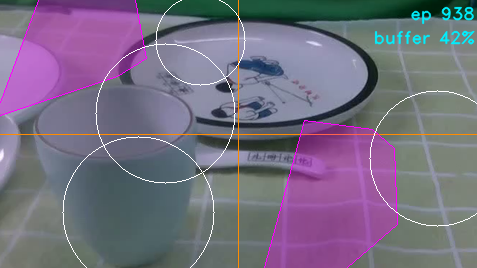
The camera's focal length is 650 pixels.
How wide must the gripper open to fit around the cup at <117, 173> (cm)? 6.6 cm
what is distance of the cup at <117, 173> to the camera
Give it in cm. 28.4 cm
